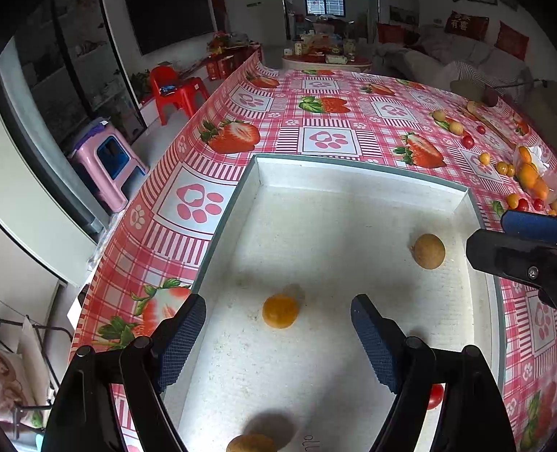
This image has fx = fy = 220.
Looking through the camera, the spot at pixel 184,87 is about 56 in away.
Measured in 3D, the distance from the spot at pixel 184,87 to the spot at pixel 212,57 is 63 in.
The depth of the spot at pixel 251,129 is 12 in.
